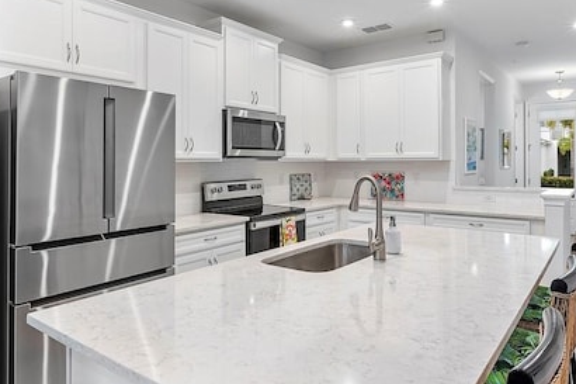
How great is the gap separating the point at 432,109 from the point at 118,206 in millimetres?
3232

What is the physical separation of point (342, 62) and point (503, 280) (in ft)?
14.2

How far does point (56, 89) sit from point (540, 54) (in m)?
5.98

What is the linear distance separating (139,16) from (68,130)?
1265mm

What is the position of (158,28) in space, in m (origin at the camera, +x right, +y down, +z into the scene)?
(-0.97, -1.22, 3.24)

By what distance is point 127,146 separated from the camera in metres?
2.55

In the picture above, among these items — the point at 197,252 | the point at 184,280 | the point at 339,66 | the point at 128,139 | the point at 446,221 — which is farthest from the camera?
the point at 339,66

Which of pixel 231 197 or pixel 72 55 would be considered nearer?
pixel 72 55

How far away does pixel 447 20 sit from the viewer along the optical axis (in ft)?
14.0

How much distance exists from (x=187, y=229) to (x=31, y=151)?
1143 millimetres

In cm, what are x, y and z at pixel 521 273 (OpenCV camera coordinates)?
(91, 31, 168)

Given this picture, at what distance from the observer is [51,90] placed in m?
2.21

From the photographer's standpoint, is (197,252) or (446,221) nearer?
(197,252)

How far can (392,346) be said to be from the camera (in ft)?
3.44

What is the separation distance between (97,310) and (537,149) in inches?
340

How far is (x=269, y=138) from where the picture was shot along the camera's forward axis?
4.17m

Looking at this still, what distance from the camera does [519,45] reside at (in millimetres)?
5265

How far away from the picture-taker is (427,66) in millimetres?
4415

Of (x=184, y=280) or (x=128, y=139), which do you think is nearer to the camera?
(x=184, y=280)

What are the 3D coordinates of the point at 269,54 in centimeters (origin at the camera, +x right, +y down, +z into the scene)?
(-18, -135, 420)

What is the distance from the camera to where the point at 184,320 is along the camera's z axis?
1245 mm

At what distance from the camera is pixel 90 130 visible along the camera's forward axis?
7.79 feet

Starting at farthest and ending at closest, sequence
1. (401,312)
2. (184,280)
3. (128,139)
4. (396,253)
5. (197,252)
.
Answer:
(197,252)
(128,139)
(396,253)
(184,280)
(401,312)
